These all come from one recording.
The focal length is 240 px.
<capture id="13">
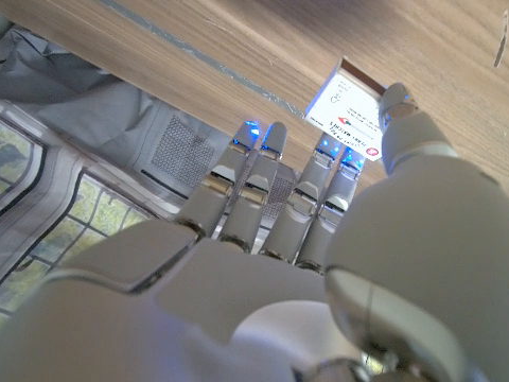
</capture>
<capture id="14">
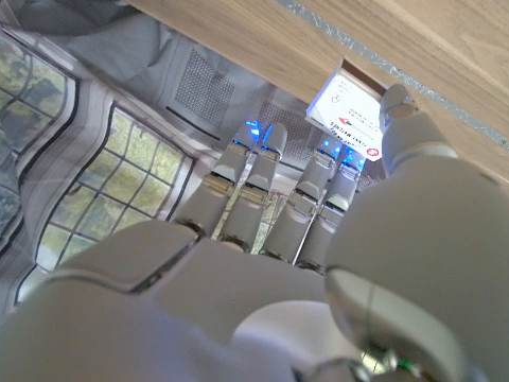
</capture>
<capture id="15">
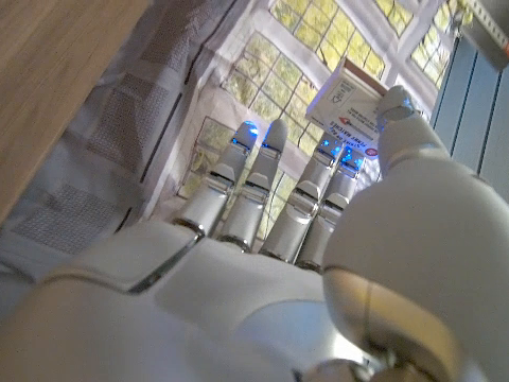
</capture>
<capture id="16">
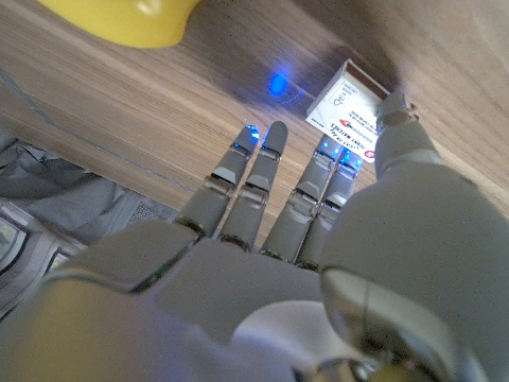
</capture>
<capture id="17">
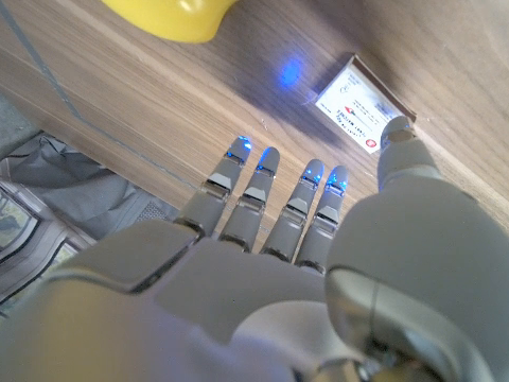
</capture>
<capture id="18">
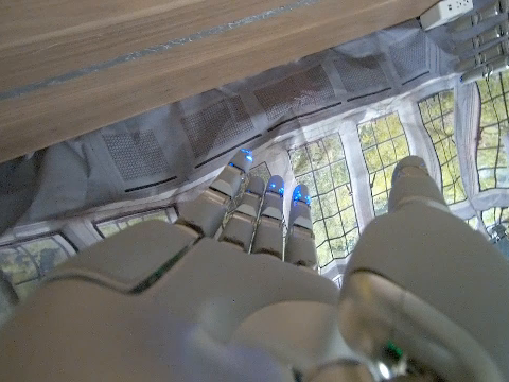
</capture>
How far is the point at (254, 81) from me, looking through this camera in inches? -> Somewhere near 25.6 inches.
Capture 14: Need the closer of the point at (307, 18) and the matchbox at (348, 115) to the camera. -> Looks like the matchbox at (348, 115).
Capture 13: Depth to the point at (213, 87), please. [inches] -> That's 14.3 inches.
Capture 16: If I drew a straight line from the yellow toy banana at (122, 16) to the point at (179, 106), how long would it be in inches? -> Somewhere around 4.3 inches.
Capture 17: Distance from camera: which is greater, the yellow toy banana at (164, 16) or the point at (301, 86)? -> Probably the point at (301, 86).
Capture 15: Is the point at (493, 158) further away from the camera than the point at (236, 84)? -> yes
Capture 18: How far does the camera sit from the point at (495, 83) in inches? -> 27.4 inches from the camera.
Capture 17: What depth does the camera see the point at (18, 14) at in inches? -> It's roughly 11.5 inches from the lens.
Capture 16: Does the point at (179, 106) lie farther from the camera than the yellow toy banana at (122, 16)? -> yes
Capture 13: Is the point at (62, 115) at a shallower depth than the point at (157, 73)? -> no
